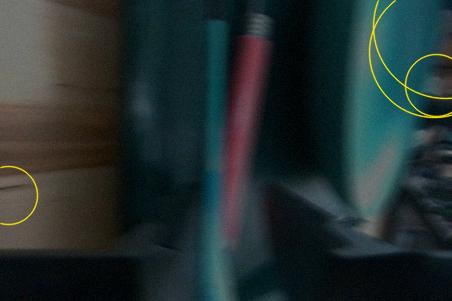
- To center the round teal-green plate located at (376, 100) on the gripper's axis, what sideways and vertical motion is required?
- Right by 13.7 cm, then up by 0.8 cm.
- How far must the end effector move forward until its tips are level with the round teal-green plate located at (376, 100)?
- 15.6 cm.
